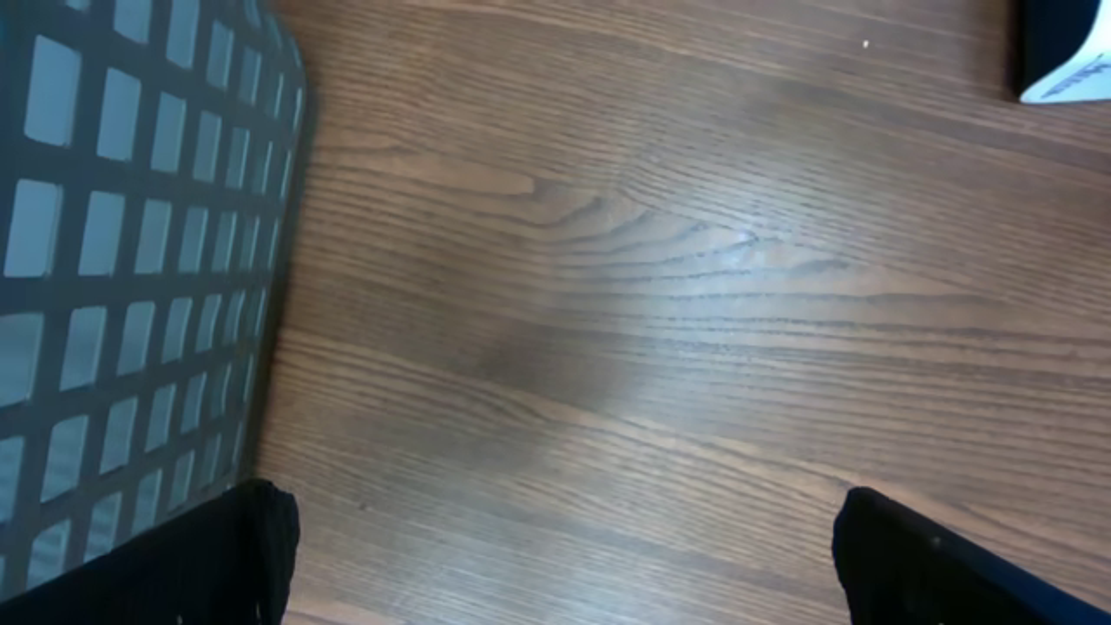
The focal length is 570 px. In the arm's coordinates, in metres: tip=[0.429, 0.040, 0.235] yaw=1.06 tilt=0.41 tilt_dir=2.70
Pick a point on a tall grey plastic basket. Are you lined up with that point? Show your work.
Tall grey plastic basket: pixel (157, 118)
Where the gripper would land: (567, 351)
Error right in the picture ≈ -0.141 m
Error up in the picture ≈ 0.095 m
Picture right, in the arm's axes = (cos(yaw), sin(yaw)) = (cos(1.06), sin(1.06)) = (0.489, 0.872)
Picture up, in the arm's axes = (-sin(yaw), cos(yaw)) = (-0.872, 0.489)
Move = error right · picture right + error up · picture up = -0.141 · (0.489, 0.872) + 0.095 · (-0.872, 0.489) = (-0.152, -0.076) m
New position = tip + move = (0.429, 0.040) + (-0.152, -0.076) = (0.277, -0.036) m
Distance to move = √((-0.152)² + (-0.076)²) = 0.170 m
Lined up (within 0.02 m)? 0.170 ≥ 0.02, so no
